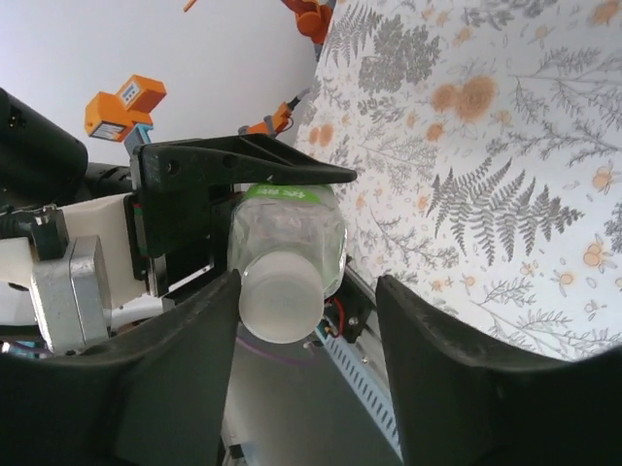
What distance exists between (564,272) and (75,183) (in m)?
0.37

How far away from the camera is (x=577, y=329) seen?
29.3 cm

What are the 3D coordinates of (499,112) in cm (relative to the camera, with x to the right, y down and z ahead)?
(18.0, -11.6, 36.8)

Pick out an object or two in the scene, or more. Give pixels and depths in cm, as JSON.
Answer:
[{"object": "whitish cap", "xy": [282, 296], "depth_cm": 13.8}]

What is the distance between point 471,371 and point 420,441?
3.9 centimetres

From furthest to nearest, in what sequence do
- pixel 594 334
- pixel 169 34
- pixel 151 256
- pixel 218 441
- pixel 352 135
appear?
pixel 169 34 → pixel 352 135 → pixel 594 334 → pixel 151 256 → pixel 218 441

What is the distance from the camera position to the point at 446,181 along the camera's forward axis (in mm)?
415

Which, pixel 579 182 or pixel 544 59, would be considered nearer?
pixel 579 182

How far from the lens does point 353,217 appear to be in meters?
0.55

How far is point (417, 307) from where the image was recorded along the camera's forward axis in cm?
10.6

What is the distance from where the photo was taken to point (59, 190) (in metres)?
0.25

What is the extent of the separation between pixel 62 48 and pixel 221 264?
534mm

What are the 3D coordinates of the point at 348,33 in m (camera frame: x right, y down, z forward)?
(0.057, -0.317, 0.608)

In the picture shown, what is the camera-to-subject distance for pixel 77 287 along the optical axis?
0.17 m

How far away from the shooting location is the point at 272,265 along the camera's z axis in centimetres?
13.8

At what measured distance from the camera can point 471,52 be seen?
401 millimetres

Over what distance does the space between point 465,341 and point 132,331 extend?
2.94 inches

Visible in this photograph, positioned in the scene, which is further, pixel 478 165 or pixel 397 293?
pixel 478 165
